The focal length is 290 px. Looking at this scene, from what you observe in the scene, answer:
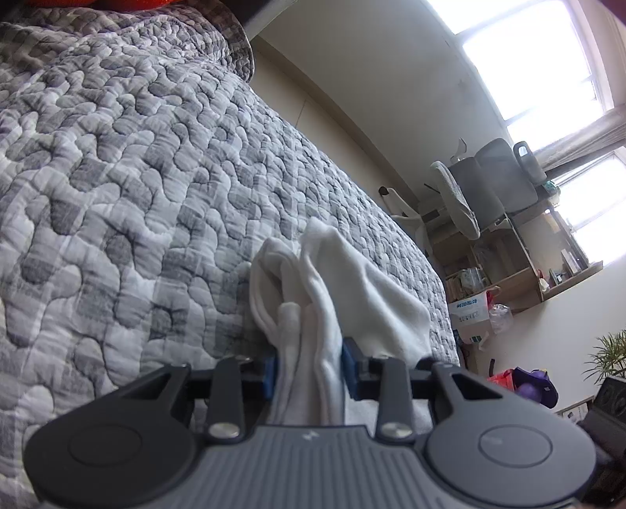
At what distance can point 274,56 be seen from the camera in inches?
64.62

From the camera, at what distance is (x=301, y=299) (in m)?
0.140

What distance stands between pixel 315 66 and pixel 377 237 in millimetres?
1852

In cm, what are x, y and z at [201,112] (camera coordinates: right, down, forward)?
(-8.5, -11.1, 19.7)

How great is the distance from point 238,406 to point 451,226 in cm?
248.0

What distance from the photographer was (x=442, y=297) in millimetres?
473

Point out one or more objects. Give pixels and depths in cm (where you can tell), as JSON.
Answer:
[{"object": "bright window", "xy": [529, 58]}, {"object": "white garment", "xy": [337, 282], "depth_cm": 16.3}, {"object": "desk chair", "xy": [482, 188], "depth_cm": 165.9}]

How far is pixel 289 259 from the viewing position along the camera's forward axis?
15.3cm

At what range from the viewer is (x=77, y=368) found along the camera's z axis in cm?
7.8

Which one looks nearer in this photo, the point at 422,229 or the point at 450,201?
the point at 450,201

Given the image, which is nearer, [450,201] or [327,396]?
[327,396]

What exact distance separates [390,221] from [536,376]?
1.525 m

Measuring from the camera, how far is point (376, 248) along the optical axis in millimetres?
340

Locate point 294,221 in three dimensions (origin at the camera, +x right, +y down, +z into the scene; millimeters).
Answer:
(-15, -27, 237)

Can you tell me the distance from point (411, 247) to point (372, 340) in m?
0.310

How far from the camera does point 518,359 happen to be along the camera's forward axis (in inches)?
59.39

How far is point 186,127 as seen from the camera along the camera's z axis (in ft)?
0.591

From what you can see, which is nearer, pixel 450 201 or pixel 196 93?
pixel 196 93
